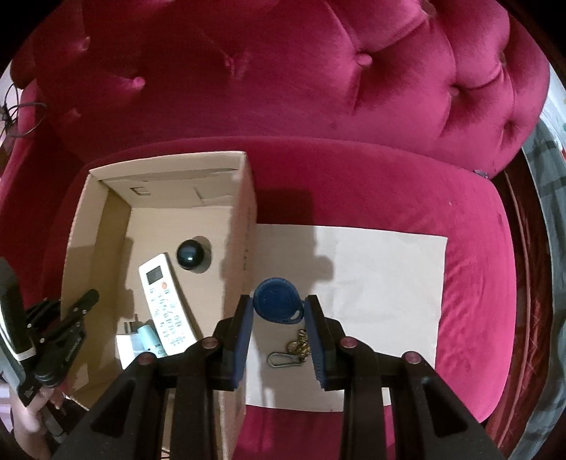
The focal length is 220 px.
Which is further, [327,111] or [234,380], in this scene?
[327,111]

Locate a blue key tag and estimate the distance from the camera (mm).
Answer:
[278, 304], 122 mm

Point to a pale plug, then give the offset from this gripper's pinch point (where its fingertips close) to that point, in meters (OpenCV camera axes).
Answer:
(142, 336), offset (-0.180, 0.083, 0.094)

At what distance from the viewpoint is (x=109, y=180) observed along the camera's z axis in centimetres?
21.0

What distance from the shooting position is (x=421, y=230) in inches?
10.94

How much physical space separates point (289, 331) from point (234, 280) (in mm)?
120

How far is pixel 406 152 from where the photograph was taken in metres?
0.325

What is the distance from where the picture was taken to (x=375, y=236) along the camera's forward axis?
0.884 ft

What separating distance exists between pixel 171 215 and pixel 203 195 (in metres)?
0.071

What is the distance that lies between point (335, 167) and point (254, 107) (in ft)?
0.517

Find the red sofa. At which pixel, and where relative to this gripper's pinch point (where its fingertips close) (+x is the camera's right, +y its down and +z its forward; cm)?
(354, 184), offset (10.9, -12.6, 17.1)

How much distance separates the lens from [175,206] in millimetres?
286

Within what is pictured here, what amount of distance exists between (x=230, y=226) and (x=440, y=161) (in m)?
0.425

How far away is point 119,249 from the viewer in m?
0.267

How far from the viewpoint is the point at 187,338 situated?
0.223m

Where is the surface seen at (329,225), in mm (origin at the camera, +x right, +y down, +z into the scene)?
(67, -26, 282)

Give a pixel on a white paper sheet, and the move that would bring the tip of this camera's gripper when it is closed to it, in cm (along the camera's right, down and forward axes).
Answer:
[382,283], offset (13.3, 1.4, 12.9)

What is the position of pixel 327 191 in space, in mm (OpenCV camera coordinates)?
(67, -76, 298)

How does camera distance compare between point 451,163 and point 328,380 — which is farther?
point 451,163

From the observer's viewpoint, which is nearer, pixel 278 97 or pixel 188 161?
pixel 188 161

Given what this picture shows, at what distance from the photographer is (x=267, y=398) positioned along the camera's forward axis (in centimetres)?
22.7
